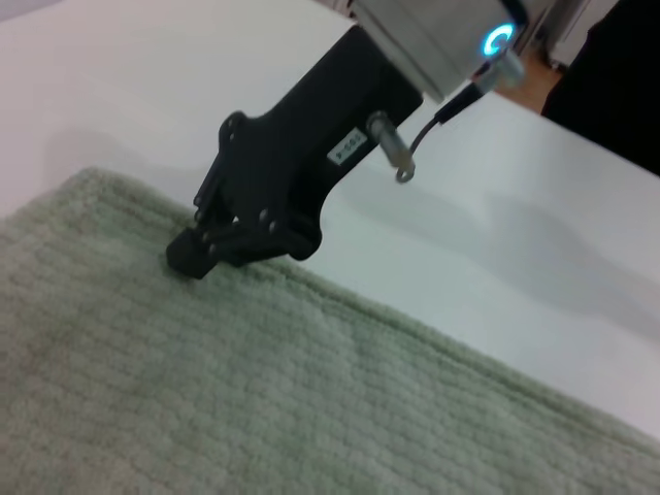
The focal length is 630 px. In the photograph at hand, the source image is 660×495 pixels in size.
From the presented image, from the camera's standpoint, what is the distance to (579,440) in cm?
30.1

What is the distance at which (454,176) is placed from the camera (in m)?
0.46

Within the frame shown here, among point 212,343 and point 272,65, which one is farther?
point 272,65

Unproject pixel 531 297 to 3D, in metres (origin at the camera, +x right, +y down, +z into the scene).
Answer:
(0.127, 0.029, 0.385)

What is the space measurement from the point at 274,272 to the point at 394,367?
0.08 m

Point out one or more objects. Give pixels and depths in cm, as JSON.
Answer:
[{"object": "towel", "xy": [258, 393], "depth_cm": 26.5}]

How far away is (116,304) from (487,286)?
21.5 centimetres

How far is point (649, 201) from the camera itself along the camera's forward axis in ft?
1.79

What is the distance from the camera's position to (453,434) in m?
0.28

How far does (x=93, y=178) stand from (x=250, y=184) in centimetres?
10.6

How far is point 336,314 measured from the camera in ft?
1.03

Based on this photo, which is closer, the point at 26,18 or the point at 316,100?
the point at 316,100

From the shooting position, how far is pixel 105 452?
226 millimetres

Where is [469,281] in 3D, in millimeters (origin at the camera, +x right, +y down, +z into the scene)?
(87, 19, 376)

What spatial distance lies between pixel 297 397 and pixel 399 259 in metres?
0.13

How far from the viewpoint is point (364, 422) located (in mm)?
272

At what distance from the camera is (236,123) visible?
0.27 meters
